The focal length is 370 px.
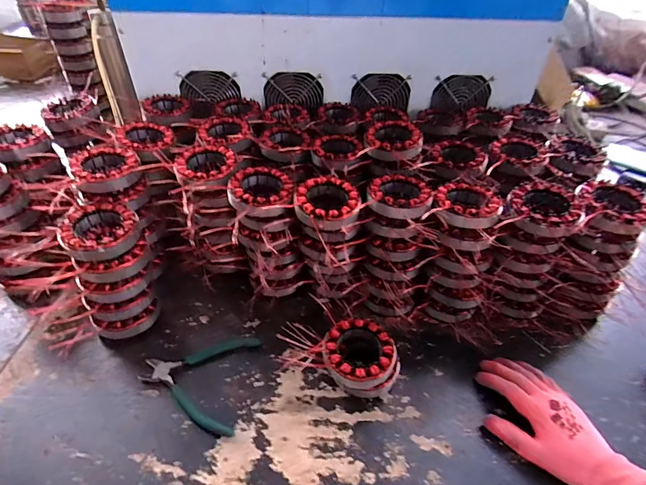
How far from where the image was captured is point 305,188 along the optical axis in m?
0.495

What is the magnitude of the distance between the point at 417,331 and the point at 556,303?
197mm

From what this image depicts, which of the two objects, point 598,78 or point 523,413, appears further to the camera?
point 598,78

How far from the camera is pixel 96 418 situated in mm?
431

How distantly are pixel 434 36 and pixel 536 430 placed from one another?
0.629 meters

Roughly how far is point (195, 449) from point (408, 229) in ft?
1.182

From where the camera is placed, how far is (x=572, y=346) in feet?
1.727

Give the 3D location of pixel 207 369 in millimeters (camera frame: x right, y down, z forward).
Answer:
(-152, 168, 485)

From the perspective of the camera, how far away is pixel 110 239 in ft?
1.446

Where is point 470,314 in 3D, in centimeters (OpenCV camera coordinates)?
(22.0, 10.7, 54.6)

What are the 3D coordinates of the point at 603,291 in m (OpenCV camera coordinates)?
(0.402, 0.071, 0.526)

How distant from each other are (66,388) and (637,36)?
1923 mm

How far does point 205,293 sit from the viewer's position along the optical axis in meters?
0.578

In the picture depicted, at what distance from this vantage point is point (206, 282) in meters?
0.591

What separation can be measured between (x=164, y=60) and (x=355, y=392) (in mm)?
651

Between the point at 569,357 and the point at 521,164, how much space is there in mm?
288

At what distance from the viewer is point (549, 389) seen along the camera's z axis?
445mm

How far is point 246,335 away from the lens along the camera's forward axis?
528 millimetres

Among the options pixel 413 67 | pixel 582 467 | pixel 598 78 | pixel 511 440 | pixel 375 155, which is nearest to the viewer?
pixel 582 467

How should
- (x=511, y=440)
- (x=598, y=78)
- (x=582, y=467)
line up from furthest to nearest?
(x=598, y=78) → (x=511, y=440) → (x=582, y=467)

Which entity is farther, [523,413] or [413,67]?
[413,67]

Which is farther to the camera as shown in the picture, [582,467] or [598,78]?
[598,78]

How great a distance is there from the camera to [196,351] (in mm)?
507
